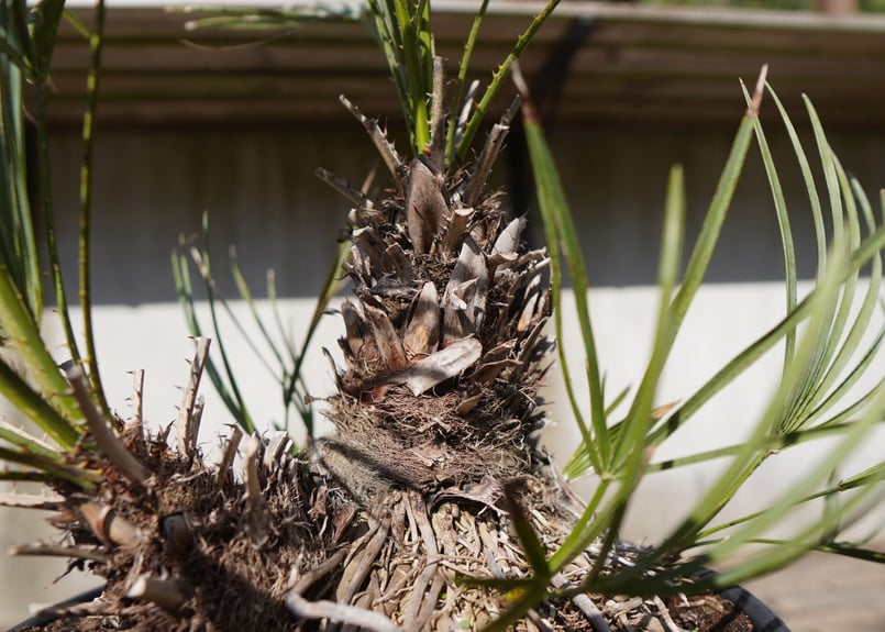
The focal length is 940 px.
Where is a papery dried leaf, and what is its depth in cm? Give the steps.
Pixel: (465, 294)
Edge pixels: (455, 340), (475, 242)
Size in the image = sqrt((475 - 455)**2 + (340 - 242)**2) = 100 px
True size ~ 6.0 cm
Distance from the camera = focal length * true size / size in the image = 940 * 6.0 / 100 = 56.4 cm
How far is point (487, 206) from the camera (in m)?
0.598
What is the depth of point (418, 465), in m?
0.576
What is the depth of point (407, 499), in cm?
56.9
